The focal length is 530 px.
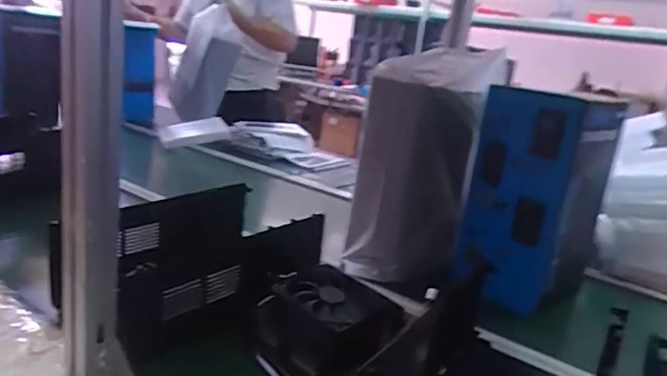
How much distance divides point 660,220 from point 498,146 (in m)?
0.416

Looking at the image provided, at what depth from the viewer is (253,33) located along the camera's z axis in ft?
7.097

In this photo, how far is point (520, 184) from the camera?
2.944 feet

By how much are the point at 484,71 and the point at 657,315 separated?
0.638 m

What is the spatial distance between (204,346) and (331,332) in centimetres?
17.0

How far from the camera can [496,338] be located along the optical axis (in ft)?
2.586

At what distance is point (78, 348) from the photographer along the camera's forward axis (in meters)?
0.578

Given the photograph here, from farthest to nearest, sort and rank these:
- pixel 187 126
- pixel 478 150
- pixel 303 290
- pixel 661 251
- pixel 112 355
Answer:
pixel 187 126 → pixel 661 251 → pixel 478 150 → pixel 303 290 → pixel 112 355

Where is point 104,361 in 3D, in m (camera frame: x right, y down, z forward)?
(-0.255, 0.193, 0.589)

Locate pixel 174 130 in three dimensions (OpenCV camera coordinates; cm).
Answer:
(-54.7, -19.6, 181.3)

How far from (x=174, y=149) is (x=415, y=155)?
3.293 ft

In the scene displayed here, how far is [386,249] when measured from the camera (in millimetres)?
989

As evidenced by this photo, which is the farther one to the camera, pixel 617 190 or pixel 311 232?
pixel 617 190

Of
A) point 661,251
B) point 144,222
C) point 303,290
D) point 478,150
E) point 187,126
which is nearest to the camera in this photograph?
point 303,290

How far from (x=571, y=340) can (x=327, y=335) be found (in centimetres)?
61.1

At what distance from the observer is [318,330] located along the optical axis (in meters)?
0.658

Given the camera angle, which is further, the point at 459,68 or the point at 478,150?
the point at 478,150

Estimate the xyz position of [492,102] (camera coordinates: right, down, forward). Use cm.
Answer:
(27.0, -14.6, 89.6)

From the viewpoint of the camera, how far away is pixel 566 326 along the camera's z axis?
1023mm

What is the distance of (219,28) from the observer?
1.804 metres

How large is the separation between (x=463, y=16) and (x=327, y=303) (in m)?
0.764

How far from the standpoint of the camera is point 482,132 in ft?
3.080

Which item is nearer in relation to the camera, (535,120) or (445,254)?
(535,120)
